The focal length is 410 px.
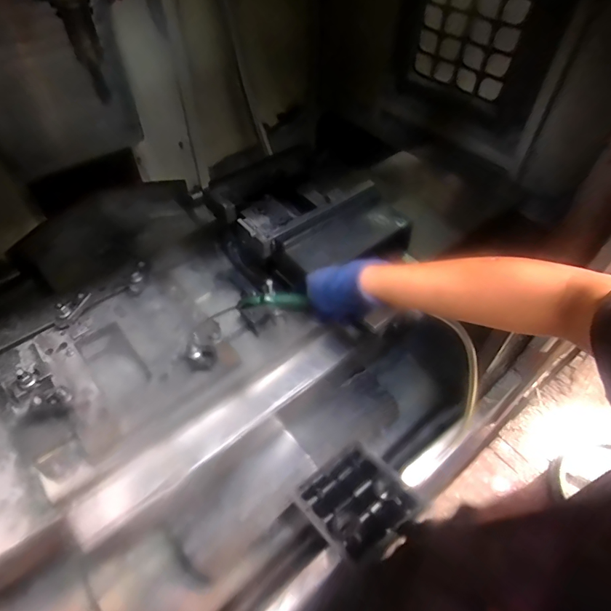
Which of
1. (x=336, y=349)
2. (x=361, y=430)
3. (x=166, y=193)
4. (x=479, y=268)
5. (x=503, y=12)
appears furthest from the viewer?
(x=166, y=193)

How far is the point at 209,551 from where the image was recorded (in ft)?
3.324

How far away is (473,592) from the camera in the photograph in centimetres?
32.5

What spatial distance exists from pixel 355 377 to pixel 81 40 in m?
1.016

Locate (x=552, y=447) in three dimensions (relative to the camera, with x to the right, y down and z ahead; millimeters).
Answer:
(862, 496, 1452)

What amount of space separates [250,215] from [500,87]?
1107mm

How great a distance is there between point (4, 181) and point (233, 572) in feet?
4.656

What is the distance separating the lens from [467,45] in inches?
59.27

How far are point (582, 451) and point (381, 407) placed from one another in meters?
0.787

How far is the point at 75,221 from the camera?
60.57 inches

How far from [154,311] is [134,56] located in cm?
101.4

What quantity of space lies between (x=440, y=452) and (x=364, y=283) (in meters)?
0.736

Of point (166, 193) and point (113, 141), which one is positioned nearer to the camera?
point (113, 141)

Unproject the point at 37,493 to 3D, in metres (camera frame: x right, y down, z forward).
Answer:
(-0.490, 0.343, 0.752)

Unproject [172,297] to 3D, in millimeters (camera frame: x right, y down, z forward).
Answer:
(-322, -19, 988)

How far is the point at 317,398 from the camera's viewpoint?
116.9cm

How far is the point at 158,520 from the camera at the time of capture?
1019mm

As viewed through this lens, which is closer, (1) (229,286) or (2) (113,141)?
(1) (229,286)

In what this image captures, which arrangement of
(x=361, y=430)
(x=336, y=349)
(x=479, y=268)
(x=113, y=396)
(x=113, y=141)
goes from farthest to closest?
(x=113, y=141)
(x=361, y=430)
(x=336, y=349)
(x=113, y=396)
(x=479, y=268)

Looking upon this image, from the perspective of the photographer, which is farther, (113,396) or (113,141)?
(113,141)

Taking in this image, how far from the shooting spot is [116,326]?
0.947m

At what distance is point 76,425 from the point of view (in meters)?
0.794

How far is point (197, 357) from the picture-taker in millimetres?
837
